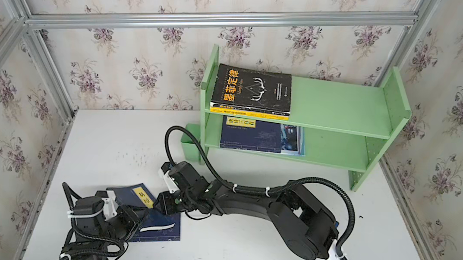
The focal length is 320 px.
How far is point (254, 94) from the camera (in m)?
0.860
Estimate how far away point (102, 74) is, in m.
1.170
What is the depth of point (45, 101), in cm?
111.2
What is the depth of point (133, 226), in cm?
77.7
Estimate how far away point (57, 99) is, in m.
1.165
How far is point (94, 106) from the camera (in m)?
1.250
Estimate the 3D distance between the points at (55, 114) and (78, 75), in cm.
17.3
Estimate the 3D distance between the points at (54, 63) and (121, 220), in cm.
64.8
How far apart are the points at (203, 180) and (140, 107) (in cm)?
58.0
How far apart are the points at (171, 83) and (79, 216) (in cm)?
65.7
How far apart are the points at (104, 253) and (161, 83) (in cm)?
69.7
